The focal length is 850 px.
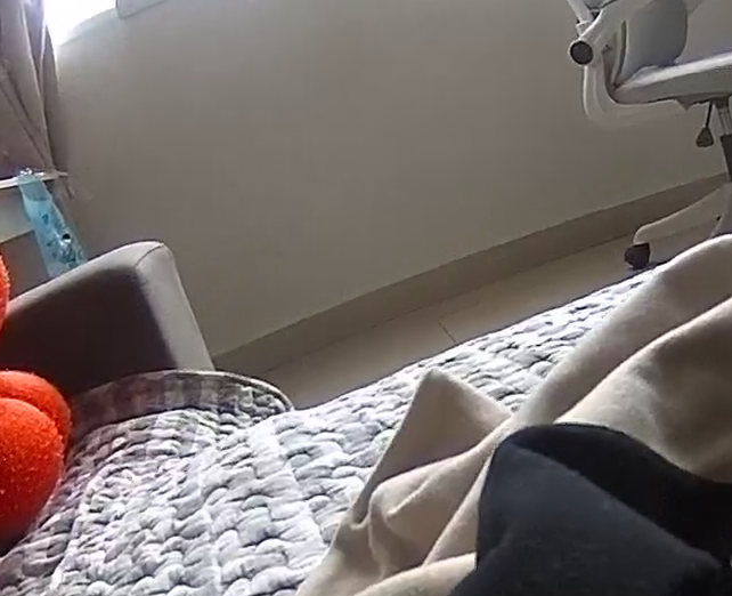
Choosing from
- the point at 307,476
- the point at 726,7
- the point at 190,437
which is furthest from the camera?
the point at 726,7

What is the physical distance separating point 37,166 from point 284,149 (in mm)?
673

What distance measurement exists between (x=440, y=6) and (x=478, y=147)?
0.426 metres

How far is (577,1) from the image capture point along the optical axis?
1803mm

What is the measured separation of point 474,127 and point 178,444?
186.7cm

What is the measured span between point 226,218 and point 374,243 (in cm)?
41.8

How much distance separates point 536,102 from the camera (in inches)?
93.55

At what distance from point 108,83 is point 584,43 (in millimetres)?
1268

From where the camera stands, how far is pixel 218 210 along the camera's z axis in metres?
2.338

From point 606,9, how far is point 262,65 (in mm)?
974

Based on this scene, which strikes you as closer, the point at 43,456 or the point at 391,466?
the point at 391,466

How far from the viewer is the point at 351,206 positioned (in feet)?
7.783

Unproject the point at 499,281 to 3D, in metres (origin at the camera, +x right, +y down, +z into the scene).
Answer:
(0.375, -0.050, 2.398)

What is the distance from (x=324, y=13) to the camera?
2.291m

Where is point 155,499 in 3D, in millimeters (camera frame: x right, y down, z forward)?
(-133, 120, 510)

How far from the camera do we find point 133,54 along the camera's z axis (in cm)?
225.5

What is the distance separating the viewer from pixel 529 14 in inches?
92.07

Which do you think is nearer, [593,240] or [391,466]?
[391,466]

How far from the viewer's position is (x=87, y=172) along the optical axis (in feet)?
7.480

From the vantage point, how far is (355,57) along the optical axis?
2.316 meters

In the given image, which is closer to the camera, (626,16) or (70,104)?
(626,16)

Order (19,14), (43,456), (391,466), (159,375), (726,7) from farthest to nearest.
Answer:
(726,7) > (19,14) > (159,375) > (43,456) > (391,466)

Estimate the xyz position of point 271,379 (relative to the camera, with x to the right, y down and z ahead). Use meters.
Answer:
(-0.254, 0.214, 2.289)
